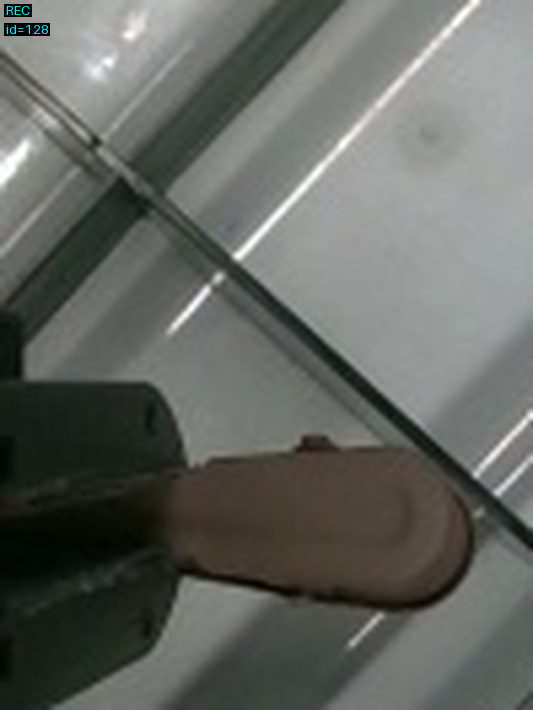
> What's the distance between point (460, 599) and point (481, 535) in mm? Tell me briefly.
Looks like 8 millimetres.
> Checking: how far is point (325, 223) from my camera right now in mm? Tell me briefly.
Maybe 142 millimetres.
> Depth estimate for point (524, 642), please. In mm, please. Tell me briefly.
Maybe 135 millimetres.
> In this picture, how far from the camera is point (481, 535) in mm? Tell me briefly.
137 millimetres.
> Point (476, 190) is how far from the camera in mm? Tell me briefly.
That's 141 millimetres.
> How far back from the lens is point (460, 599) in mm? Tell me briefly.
Around 137 millimetres.
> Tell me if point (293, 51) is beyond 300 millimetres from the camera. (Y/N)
N
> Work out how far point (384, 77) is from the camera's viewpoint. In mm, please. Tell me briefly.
Looks like 143 millimetres.
